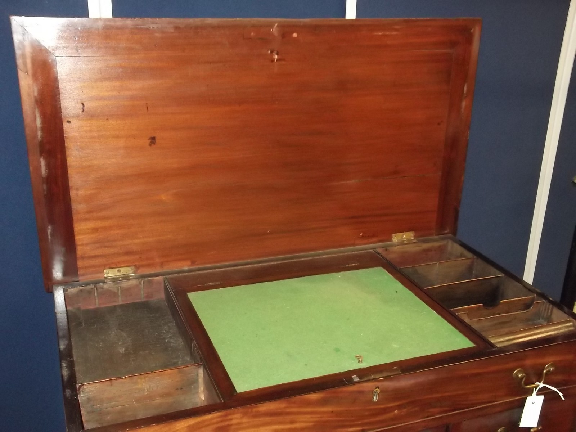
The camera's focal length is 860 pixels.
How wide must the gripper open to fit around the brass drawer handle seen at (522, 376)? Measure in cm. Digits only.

7

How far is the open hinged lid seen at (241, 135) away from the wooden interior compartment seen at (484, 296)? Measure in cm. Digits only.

60

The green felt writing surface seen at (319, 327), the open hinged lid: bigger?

open hinged lid

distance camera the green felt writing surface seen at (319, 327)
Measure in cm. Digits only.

154

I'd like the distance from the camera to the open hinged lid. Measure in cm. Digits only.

167

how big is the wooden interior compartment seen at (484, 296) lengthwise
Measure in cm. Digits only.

22

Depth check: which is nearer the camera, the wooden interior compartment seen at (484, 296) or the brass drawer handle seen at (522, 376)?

brass drawer handle

